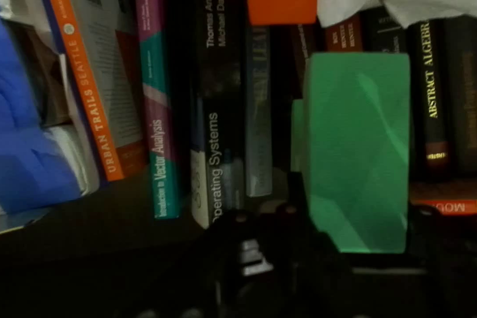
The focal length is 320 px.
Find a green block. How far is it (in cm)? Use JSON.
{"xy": [357, 145], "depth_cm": 11.8}
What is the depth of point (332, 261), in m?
0.090
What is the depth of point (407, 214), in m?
0.127
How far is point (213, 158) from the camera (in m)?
0.268
